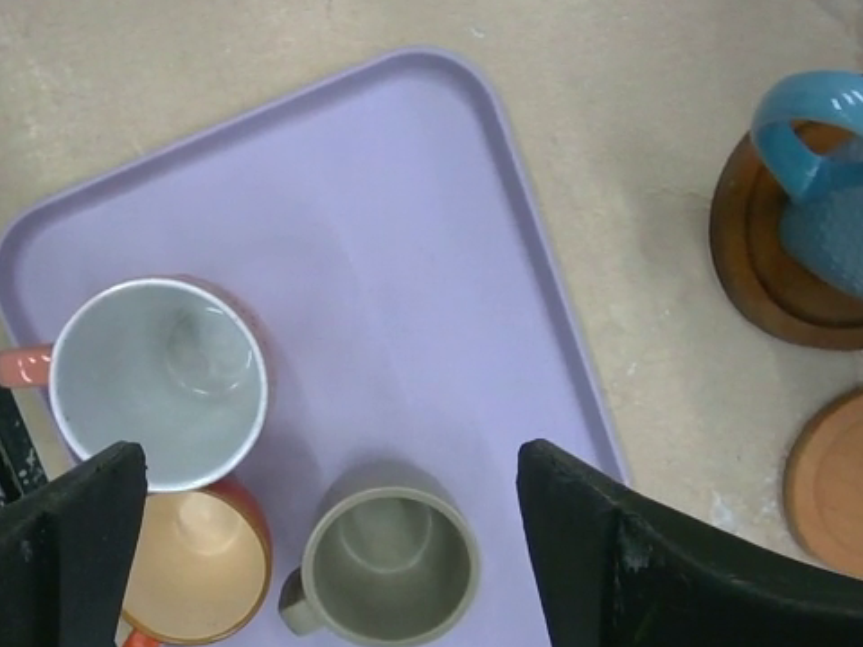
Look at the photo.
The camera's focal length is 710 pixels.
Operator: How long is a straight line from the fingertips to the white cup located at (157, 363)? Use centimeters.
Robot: 16.0 cm
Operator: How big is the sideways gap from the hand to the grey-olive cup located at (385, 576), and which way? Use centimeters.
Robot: Right 2.3 cm
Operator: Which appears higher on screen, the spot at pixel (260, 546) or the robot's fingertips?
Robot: The robot's fingertips
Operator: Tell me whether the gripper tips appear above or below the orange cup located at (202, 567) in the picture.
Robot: Above
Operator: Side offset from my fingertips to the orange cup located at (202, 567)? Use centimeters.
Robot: Left 5.3 cm
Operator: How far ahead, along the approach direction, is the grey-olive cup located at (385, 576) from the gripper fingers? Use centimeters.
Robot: 4.5 cm
